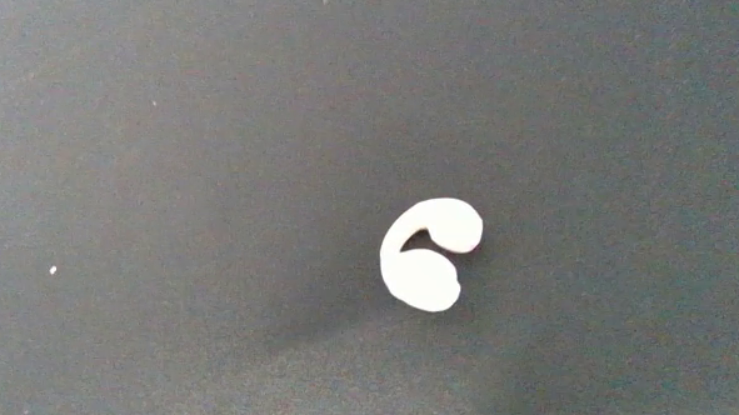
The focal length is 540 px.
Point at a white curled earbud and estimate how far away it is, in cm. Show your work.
Pixel: (428, 259)
Edge pixels: (407, 304), (447, 197)
Size in pixels = sqrt((447 - 407)^2 + (304 - 197)^2) = 114 px
True size ≈ 2.9 cm
Distance = focal length * true size / size in pixels = 540 * 2.9 / 114 = 13.7 cm
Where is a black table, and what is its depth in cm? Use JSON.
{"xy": [26, 128], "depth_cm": 20.1}
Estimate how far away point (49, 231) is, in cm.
18.8
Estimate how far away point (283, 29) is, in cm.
17.1
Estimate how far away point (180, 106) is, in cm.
17.9
